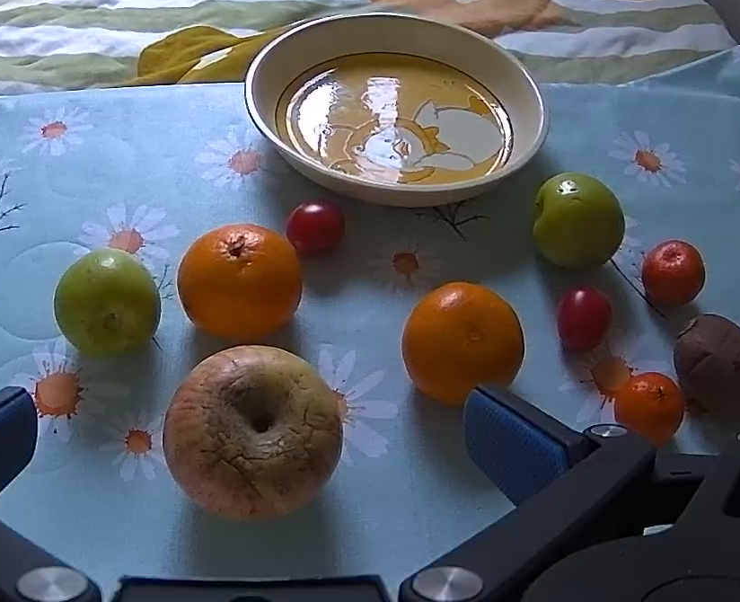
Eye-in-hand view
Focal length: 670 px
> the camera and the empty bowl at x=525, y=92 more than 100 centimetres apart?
No.
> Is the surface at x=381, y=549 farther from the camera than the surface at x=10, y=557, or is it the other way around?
The surface at x=381, y=549.
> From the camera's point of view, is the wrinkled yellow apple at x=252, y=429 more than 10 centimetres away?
Yes.
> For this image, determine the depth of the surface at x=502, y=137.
44.1 centimetres.
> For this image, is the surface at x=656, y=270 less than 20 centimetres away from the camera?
No.
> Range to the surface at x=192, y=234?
37.8 centimetres.
